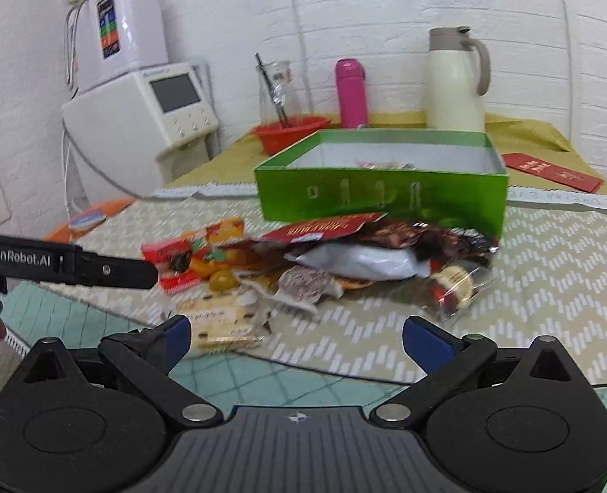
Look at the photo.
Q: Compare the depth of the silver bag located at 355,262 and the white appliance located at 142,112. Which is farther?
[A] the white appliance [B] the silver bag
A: A
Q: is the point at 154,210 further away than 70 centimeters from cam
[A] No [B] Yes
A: A
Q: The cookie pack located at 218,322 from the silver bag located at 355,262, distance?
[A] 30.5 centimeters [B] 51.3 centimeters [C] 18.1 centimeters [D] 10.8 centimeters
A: D
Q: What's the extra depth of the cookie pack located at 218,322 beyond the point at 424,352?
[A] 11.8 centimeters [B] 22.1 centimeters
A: A
